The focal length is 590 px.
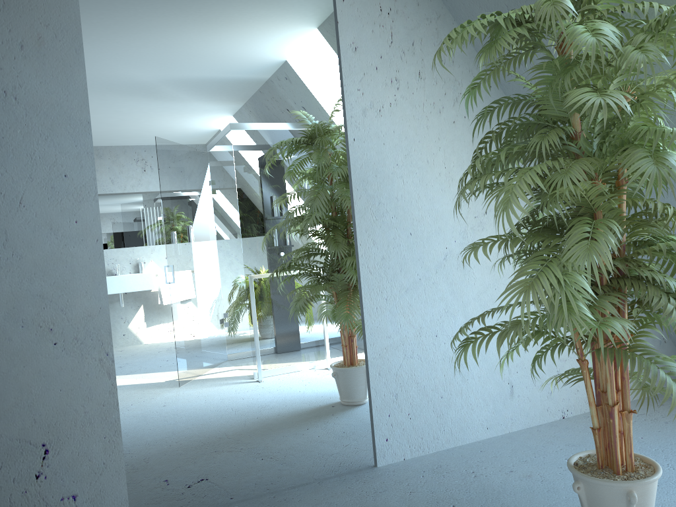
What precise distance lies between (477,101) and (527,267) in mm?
1583

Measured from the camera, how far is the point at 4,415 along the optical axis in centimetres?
216

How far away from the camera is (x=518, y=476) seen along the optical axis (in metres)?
2.51

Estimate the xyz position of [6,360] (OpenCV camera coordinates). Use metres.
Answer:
(-1.23, 0.39, 2.17)

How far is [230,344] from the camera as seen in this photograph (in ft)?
8.23

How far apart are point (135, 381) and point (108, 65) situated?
4.17 ft

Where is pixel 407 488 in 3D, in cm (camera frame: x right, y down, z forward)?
(30, 100, 250)

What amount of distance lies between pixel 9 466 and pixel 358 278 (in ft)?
5.19

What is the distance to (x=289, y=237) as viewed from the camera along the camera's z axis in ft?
8.59

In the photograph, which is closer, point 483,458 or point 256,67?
point 256,67

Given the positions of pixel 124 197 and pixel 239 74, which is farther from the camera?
pixel 239 74

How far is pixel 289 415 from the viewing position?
2606 millimetres

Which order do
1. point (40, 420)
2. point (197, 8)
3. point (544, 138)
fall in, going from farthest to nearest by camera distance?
point (197, 8) → point (40, 420) → point (544, 138)

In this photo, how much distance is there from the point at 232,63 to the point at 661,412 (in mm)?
2835

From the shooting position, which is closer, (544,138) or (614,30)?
(614,30)

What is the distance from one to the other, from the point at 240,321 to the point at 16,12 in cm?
147

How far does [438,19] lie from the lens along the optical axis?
2921 millimetres

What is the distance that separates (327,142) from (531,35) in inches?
41.0

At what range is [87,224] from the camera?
7.48 ft

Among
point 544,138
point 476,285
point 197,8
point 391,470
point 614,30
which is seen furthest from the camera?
point 476,285

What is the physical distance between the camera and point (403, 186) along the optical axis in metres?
2.83

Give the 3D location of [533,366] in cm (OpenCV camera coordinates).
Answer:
(67, 38, 200)

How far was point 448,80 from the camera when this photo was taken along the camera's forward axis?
2938 millimetres
